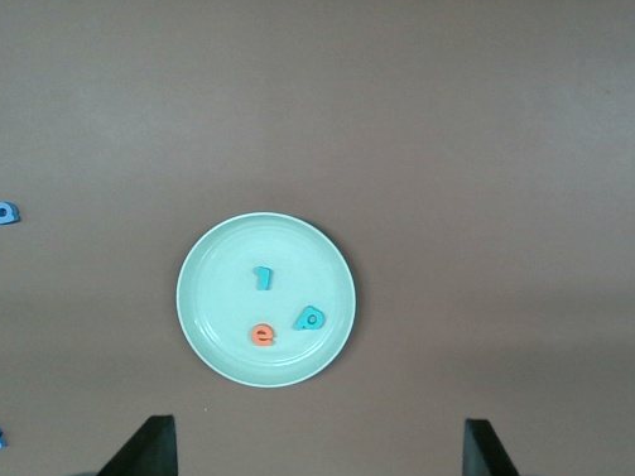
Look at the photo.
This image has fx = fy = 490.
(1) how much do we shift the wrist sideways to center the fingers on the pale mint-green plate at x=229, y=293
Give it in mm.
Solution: Estimate: 131 millimeters to the left.
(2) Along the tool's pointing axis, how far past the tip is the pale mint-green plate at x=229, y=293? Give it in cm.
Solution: The pale mint-green plate at x=229, y=293 is 39.6 centimeters ahead.
